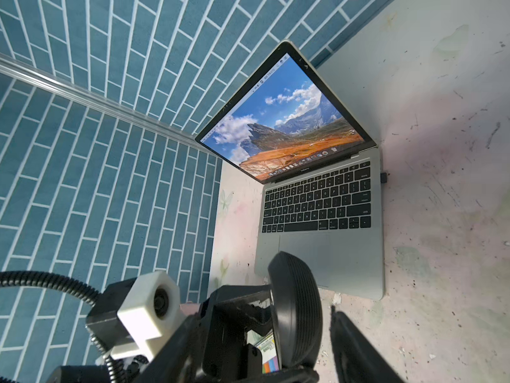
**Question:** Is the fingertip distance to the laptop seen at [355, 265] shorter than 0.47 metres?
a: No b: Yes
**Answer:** b

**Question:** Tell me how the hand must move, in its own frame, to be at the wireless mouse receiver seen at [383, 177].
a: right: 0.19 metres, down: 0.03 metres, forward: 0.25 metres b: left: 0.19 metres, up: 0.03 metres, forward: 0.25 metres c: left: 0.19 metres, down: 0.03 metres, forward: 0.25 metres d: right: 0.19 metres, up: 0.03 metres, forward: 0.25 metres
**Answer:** a

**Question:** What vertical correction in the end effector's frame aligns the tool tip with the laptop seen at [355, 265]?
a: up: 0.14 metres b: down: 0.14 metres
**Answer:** b

